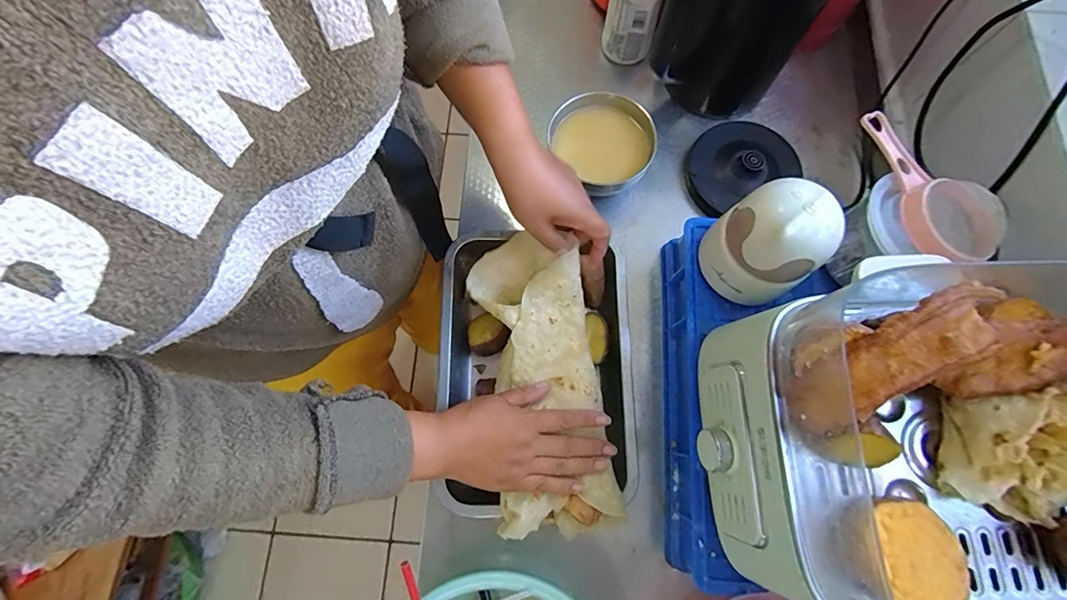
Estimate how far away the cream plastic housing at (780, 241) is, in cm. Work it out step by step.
Opposite edges: (711, 288), (832, 193)
Real span ≈ 14.0 cm
Apparent span = √((832 − 711)² + (288 − 193)²) = 154 px
Focal length ≈ 450 px
Depth = focal length × real span ÷ apparent span = 450 × 14.0 ÷ 154 = 40.9 cm
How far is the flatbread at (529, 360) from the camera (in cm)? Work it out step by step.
Opposite edges: (525, 232), (566, 536)
Real span ≈ 32.5 cm
Apparent span = √((566 − 525)² + (536 − 232)²) = 307 px
Depth = focal length × real span ÷ apparent span = 450 × 32.5 ÷ 307 = 47.6 cm
